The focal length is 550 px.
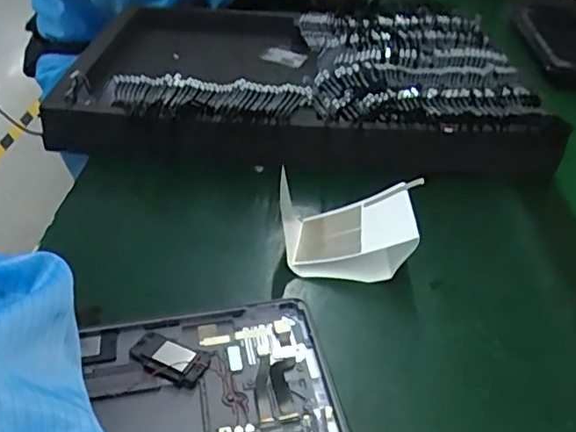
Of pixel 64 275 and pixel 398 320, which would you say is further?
pixel 398 320

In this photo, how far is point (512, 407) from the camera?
11.44 inches

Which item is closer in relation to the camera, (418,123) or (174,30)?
(418,123)

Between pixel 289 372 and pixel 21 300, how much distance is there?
0.137m

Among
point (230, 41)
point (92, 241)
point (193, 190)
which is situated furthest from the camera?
point (230, 41)

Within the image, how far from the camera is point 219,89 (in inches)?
18.39

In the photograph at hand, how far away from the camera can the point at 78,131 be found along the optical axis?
44.6 cm

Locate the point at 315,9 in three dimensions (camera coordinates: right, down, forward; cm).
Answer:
(3.5, -25.8, 68.5)

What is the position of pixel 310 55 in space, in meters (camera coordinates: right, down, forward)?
(0.025, -0.179, 0.612)

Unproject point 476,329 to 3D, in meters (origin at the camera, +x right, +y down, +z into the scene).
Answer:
(0.113, 0.068, 0.332)

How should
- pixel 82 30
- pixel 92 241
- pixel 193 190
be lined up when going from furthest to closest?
pixel 82 30
pixel 193 190
pixel 92 241

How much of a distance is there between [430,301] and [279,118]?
191 millimetres

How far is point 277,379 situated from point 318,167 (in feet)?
0.704

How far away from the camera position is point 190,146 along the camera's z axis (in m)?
0.452

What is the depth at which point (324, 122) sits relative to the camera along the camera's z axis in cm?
44.9

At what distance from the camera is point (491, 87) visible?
48.7 cm

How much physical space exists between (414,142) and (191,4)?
37.4cm

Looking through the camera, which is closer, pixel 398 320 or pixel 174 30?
pixel 398 320

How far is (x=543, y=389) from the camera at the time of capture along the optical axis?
0.976 feet

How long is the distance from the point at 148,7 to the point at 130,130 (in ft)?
1.028

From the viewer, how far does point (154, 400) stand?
0.271m

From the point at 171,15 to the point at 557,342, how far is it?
569mm

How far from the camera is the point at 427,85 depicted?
0.486m
